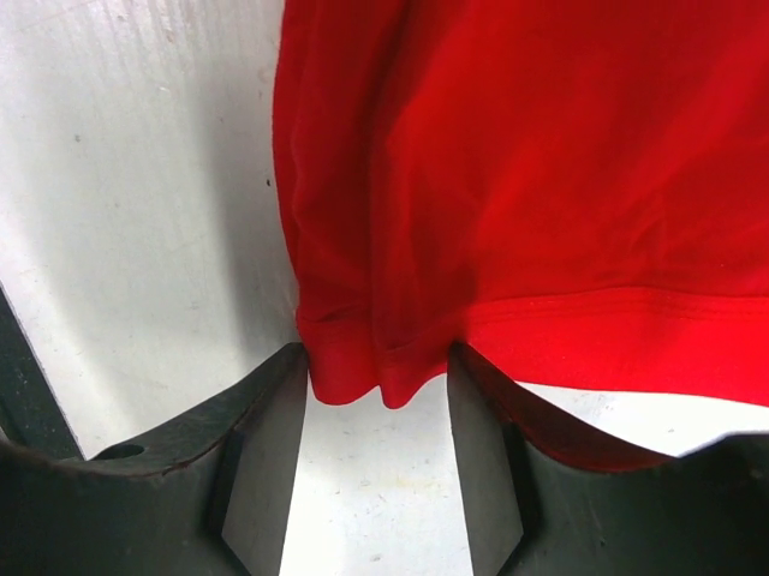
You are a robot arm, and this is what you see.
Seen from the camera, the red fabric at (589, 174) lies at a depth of 5 in.
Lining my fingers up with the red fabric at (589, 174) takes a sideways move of 2 in to the right.
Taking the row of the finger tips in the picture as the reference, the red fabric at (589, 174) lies above it.
